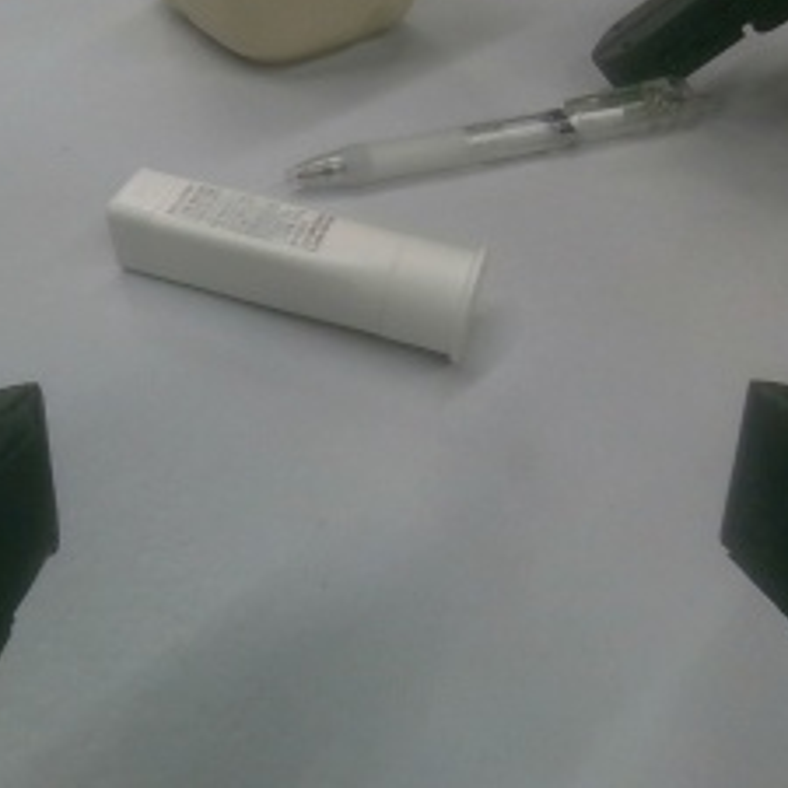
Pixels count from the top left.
How wide is the white tube, so I know how far to open the claw in centimetres? Just the number.
2.4
Please tell me how long the white tube is. In centimetres, please. Just the number.
8.7
Can you see whether the squat cream ceramic cup or the white tube is farther from the camera?
squat cream ceramic cup
